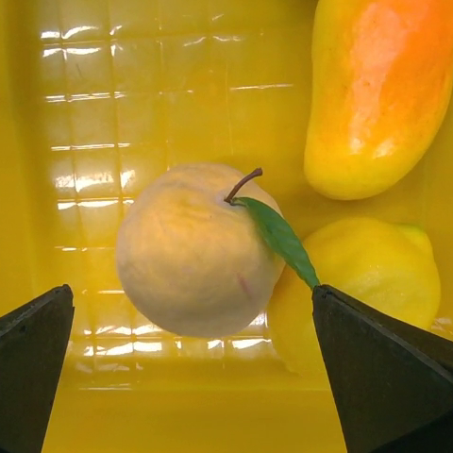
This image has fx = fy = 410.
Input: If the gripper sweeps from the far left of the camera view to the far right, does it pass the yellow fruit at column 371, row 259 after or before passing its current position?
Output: after
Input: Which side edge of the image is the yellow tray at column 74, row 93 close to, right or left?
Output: left
